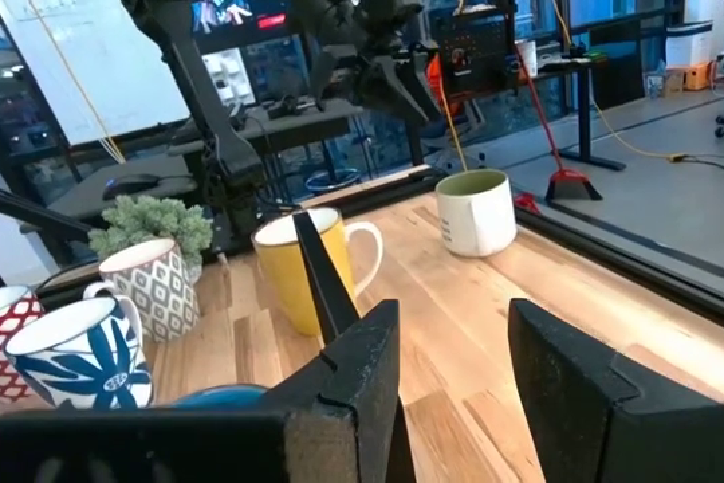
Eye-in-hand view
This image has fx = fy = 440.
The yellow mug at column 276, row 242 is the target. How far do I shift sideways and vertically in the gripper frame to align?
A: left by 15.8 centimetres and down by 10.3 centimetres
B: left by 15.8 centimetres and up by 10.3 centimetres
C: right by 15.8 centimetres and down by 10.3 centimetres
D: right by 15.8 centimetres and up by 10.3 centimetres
A

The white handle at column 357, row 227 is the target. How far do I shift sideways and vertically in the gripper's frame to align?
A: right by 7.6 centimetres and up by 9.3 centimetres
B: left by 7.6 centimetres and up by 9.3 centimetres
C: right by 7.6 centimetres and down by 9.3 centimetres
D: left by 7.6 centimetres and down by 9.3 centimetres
D

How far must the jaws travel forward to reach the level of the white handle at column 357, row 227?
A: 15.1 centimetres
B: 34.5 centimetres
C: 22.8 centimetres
B

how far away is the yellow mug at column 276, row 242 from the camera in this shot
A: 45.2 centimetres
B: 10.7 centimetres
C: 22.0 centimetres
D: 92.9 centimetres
A

